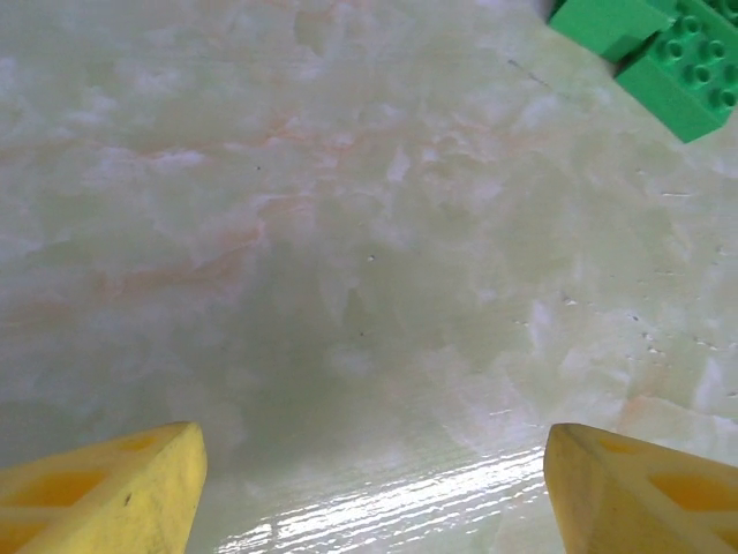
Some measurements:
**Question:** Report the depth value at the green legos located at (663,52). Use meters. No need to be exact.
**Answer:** It's 0.19m away.

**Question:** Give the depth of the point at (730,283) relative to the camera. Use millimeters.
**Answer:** Roughly 210mm from the viewpoint.

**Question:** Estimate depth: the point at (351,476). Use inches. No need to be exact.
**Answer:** The depth is 6in.

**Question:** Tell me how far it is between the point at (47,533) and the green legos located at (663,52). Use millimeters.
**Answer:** Roughly 250mm.

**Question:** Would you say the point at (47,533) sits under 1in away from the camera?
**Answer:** no

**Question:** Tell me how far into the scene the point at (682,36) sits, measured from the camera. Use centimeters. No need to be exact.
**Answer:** It's 20cm away.

